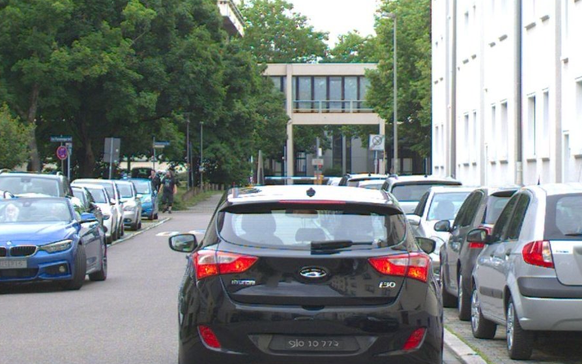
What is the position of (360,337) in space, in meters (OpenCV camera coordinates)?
(0.44, 0.98, 14.19)

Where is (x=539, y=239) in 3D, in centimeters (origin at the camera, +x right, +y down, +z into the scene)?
(205, 46, 1838)

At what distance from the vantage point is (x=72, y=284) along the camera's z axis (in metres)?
31.3

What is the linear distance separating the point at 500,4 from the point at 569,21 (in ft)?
48.0

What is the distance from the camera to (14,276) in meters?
31.3

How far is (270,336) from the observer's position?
14196mm

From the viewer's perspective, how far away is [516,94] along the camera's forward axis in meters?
58.3

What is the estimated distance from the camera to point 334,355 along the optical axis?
14155mm

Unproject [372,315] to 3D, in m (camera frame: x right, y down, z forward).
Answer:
(0.51, 0.83, 14.09)

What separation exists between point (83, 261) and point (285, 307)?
56.7 feet

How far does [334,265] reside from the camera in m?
14.2

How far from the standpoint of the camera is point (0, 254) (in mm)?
31273

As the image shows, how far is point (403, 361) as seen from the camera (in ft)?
46.6

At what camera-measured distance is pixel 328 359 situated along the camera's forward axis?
14.2m
